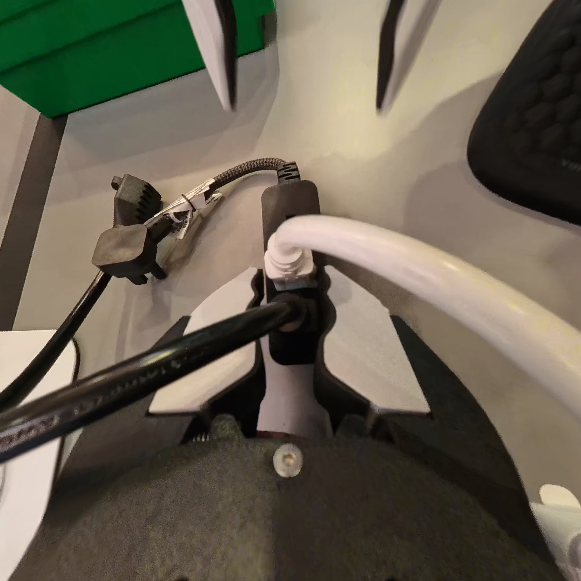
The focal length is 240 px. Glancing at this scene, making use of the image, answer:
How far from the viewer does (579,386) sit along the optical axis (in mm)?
38

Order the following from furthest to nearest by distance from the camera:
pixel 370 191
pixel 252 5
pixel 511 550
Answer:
pixel 252 5, pixel 370 191, pixel 511 550

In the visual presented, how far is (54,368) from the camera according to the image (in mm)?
197

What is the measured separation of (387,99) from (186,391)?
0.426ft

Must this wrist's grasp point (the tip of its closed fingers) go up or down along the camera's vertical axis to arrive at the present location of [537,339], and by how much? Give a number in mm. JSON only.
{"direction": "down", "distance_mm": 19}

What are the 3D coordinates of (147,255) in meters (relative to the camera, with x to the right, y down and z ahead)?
(-0.095, -0.023, 0.162)

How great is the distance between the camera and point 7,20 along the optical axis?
19.7 cm

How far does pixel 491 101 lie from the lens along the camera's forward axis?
0.162 metres

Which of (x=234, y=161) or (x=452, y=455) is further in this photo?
(x=234, y=161)

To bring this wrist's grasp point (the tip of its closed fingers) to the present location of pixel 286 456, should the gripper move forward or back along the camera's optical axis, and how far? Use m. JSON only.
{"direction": "back", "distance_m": 0.092}

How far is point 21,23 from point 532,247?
16.42 inches

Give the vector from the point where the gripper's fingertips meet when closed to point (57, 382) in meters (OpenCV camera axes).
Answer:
(-0.185, 0.083, 0.051)

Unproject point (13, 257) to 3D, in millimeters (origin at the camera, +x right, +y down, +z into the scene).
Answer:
(-278, -33, 245)

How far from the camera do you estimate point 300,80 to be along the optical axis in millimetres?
218

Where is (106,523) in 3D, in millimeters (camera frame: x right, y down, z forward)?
(-31, 39, 41)

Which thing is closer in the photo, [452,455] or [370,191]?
[452,455]

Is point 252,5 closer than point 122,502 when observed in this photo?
No

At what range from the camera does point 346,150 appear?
19.1 cm

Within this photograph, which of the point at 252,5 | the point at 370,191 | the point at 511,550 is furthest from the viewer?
the point at 252,5

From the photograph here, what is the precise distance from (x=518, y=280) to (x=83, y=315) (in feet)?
0.870

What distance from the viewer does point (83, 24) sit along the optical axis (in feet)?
0.673

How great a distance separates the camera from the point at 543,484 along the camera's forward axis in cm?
12.0

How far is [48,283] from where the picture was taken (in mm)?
226

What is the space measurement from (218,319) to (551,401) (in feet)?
0.567

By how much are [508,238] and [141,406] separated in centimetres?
20.3

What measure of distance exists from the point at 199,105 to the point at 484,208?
10.33 inches

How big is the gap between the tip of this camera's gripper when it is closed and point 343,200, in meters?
0.079
